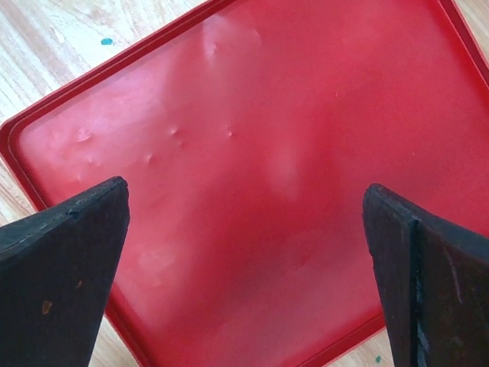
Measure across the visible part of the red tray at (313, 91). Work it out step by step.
Real size ≈ 20.3 cm
Edges: (189, 13), (378, 329)
Size in the image = √((378 - 189)² + (329 - 13)²) = 368 px
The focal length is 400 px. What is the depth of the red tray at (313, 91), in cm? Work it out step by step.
Depth = focal length · real size / size in the image = 400 · 20.3 / 368 = 22.1 cm
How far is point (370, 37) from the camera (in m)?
0.223
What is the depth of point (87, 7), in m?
0.215
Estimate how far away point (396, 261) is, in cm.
11.0
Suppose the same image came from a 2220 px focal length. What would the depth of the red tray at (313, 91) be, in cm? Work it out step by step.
Depth = focal length · real size / size in the image = 2220 · 20.3 / 368 = 122.5 cm
